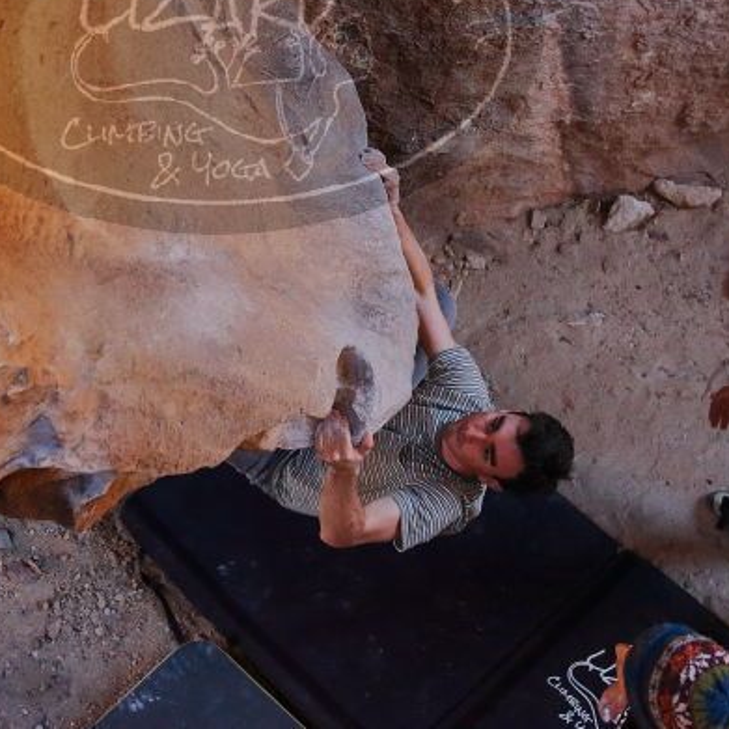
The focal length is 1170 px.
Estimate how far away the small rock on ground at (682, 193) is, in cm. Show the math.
Endpoints: (650, 189), (722, 198)
True span ≈ 18.2 cm
Span in the image = √((722 - 650)² + (198 - 189)²) = 73 px
Depth = focal length · true span / span in the image = 1170 · 18.2 / 73 = 291.7 cm
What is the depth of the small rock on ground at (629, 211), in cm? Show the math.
Endpoints: (607, 213), (655, 213)
True span ≈ 12.2 cm
Span in the image = 655 - 607 = 48 px
Depth = focal length · true span / span in the image = 1170 · 12.2 / 48 = 297.4 cm
